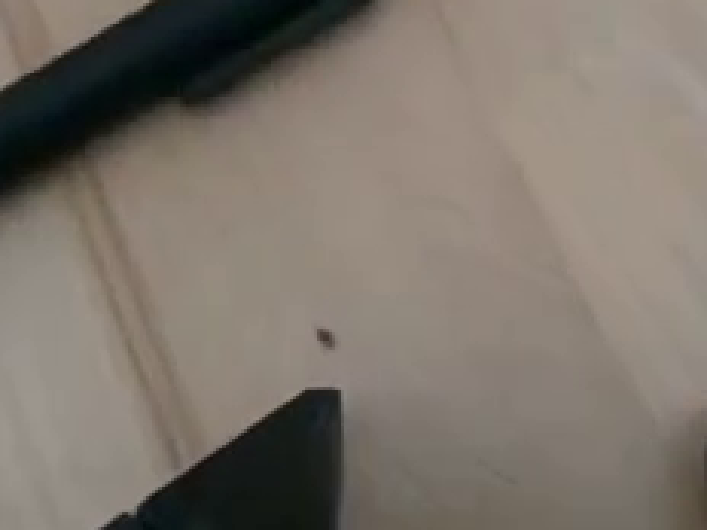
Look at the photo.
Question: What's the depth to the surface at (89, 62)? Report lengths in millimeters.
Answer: roughly 121 millimeters

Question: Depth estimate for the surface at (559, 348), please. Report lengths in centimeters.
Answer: roughly 11.5 centimeters

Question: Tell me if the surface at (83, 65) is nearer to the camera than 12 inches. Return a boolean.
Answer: true

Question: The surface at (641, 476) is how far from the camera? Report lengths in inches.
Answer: roughly 4.3 inches

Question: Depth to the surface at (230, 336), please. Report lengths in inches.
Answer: roughly 4.6 inches

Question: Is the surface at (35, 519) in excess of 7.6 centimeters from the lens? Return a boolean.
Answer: true

